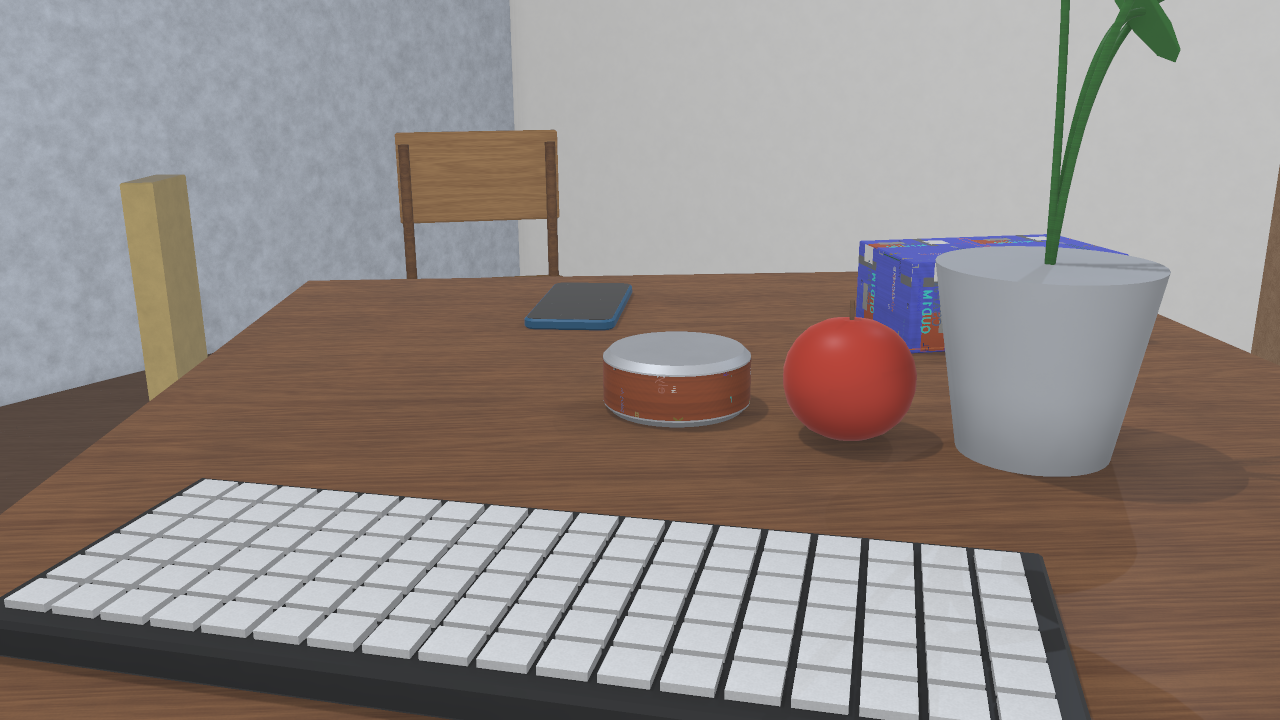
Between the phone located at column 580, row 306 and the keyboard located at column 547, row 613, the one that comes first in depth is the keyboard.
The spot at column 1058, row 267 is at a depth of 502 millimetres.
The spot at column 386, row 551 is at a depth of 390 millimetres.
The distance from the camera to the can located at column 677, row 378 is 562 millimetres.
